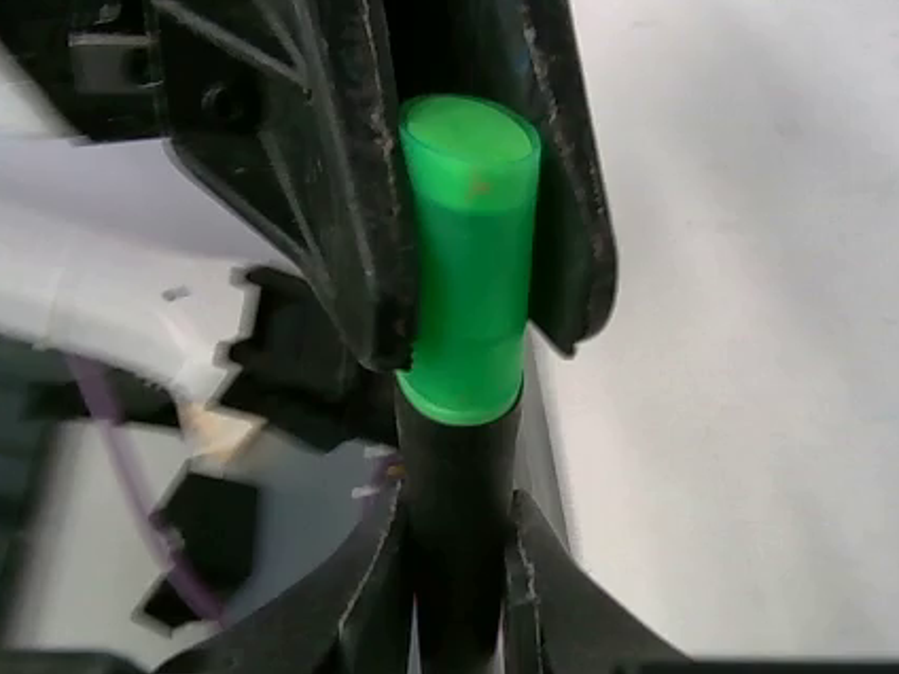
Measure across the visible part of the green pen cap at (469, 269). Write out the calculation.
Real size ~ 3.9 cm
Edge pixels: (468, 425), (471, 98)
Apparent size = sqrt((471 - 468)**2 + (425 - 98)**2) = 327 px
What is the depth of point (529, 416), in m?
0.45
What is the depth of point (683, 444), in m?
0.34
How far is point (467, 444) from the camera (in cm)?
11.1
